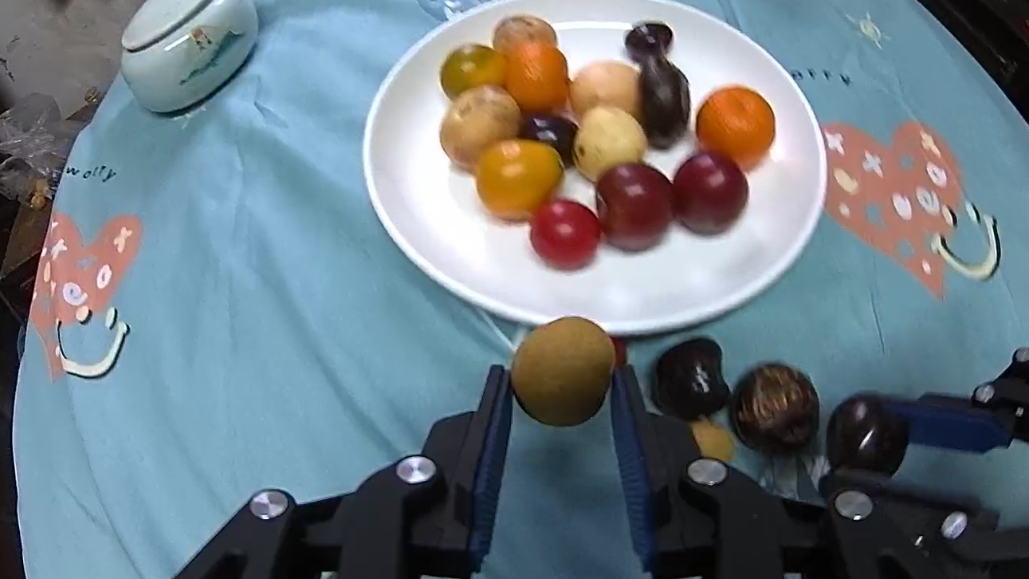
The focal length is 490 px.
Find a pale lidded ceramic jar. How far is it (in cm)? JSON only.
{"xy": [189, 39], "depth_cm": 27.1}
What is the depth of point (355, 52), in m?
0.33
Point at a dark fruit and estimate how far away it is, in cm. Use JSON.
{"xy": [691, 376], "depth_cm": 19.3}
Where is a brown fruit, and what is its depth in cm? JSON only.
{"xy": [775, 407], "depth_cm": 18.8}
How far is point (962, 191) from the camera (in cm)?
26.5
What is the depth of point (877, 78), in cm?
31.6
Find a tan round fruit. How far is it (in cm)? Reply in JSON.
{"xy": [563, 372], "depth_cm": 11.3}
